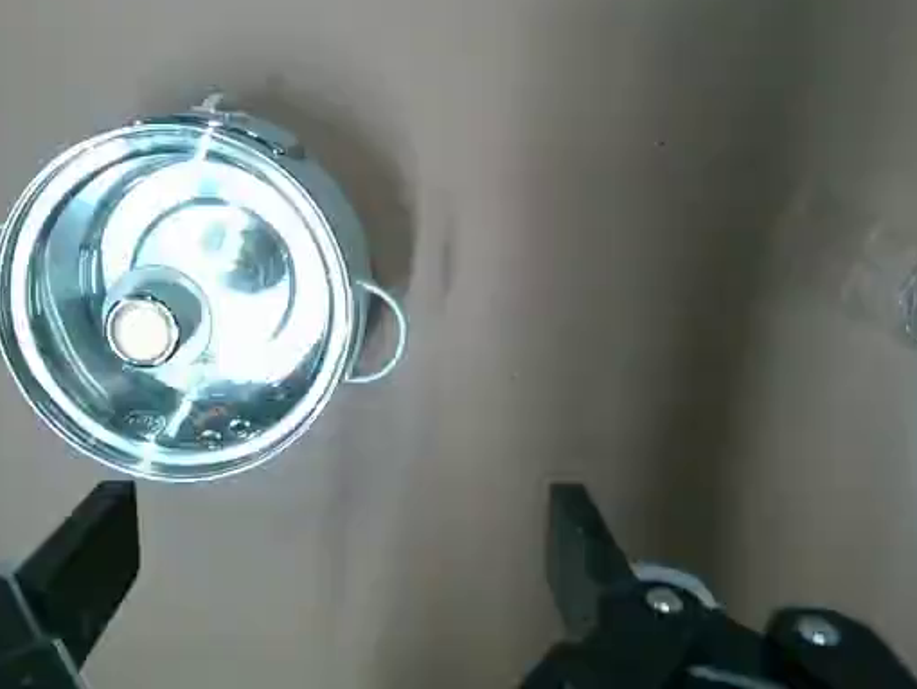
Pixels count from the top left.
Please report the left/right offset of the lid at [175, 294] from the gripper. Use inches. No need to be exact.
left by 5
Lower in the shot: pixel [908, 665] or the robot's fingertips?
pixel [908, 665]
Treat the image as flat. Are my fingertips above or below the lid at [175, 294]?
below
